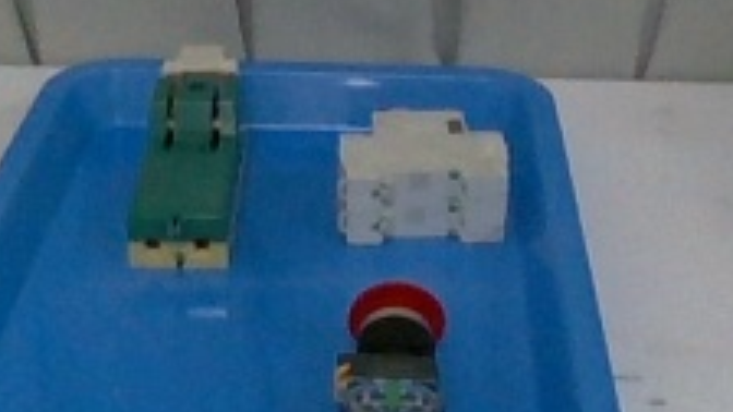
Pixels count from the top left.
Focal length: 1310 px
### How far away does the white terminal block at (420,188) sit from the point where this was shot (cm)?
58.2

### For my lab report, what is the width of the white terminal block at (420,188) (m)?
0.075

